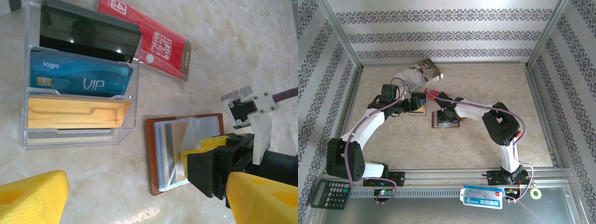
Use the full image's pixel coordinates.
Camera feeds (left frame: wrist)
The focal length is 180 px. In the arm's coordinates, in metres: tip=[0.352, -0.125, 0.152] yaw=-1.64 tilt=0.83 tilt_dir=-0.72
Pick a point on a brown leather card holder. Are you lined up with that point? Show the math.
Brown leather card holder: at (151, 158)
Spot straight below the gripper: (80, 160)
Error right in the picture ≈ 0.090 m
Error up in the picture ≈ -0.001 m
Picture right, in the arm's axes = (cos(yaw), sin(yaw)) = (cos(-1.64), sin(-1.64)) = (-0.069, -0.998)
Picture up, in the arm's axes = (-sin(yaw), cos(yaw)) = (0.998, -0.069)
Move = error right · picture right + error up · picture up = 0.090 · (-0.069, -0.998) + (-0.001) · (0.998, -0.069) = (-0.007, -0.090) m
New position = tip + move = (0.352, -0.125) + (-0.007, -0.090) = (0.345, -0.215) m
Distance to move = √((-0.007)² + (-0.090)²) = 0.090 m
Lined up (within 0.02 m)? 0.090 ≥ 0.02, so no
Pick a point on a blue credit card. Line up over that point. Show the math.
Blue credit card: at (79, 79)
Spot straight below the gripper: (80, 160)
Error right in the picture ≈ -0.017 m
Error up in the picture ≈ 0.078 m
Picture right, in the arm's axes = (cos(yaw), sin(yaw)) = (cos(-1.64), sin(-1.64)) = (-0.069, -0.998)
Picture up, in the arm's axes = (-sin(yaw), cos(yaw)) = (0.998, -0.069)
Move = error right · picture right + error up · picture up = -0.017 · (-0.069, -0.998) + 0.078 · (0.998, -0.069) = (0.079, 0.012) m
New position = tip + move = (0.352, -0.125) + (0.079, 0.012) = (0.431, -0.113) m
Distance to move = √(0.079² + 0.012²) = 0.080 m
Already lined up (within 0.02 m)? 0.080 ≥ 0.02, so no
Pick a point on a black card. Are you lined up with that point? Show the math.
Black card: at (88, 30)
Spot straight below the gripper: (80, 160)
Error right in the picture ≈ -0.017 m (as if seen from straight overhead; perspective puts the point's pixel right of the landing spot)
Error up in the picture ≈ 0.117 m
Picture right, in the arm's axes = (cos(yaw), sin(yaw)) = (cos(-1.64), sin(-1.64)) = (-0.069, -0.998)
Picture up, in the arm's axes = (-sin(yaw), cos(yaw)) = (0.998, -0.069)
Move = error right · picture right + error up · picture up = -0.017 · (-0.069, -0.998) + 0.117 · (0.998, -0.069) = (0.118, 0.009) m
New position = tip + move = (0.352, -0.125) + (0.118, 0.009) = (0.470, -0.116) m
Distance to move = √(0.118² + 0.009²) = 0.118 m
Lined up (within 0.02 m)? 0.118 ≥ 0.02, so no
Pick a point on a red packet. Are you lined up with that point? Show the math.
Red packet: at (158, 39)
Spot straight below the gripper: (80, 160)
Error right in the picture ≈ 0.098 m
Error up in the picture ≈ 0.173 m
Picture right, in the arm's axes = (cos(yaw), sin(yaw)) = (cos(-1.64), sin(-1.64)) = (-0.069, -0.998)
Picture up, in the arm's axes = (-sin(yaw), cos(yaw)) = (0.998, -0.069)
Move = error right · picture right + error up · picture up = 0.098 · (-0.069, -0.998) + 0.173 · (0.998, -0.069) = (0.166, -0.110) m
New position = tip + move = (0.352, -0.125) + (0.166, -0.110) = (0.518, -0.235) m
Distance to move = √(0.166² + (-0.110)²) = 0.199 m
Lined up (within 0.02 m)? 0.199 ≥ 0.02, so no
